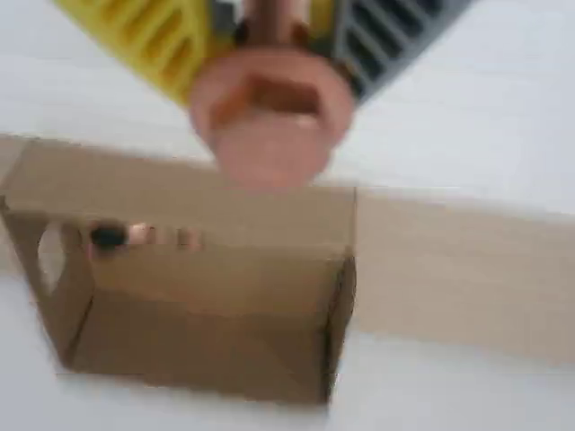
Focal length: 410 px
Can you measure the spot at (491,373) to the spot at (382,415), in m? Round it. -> 0.10 m
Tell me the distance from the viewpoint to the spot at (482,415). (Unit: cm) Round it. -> 30 cm
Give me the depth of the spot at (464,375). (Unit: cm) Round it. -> 33 cm
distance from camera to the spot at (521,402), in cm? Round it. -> 31 cm
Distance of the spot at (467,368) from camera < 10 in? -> nope
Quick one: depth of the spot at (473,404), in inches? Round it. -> 12 in
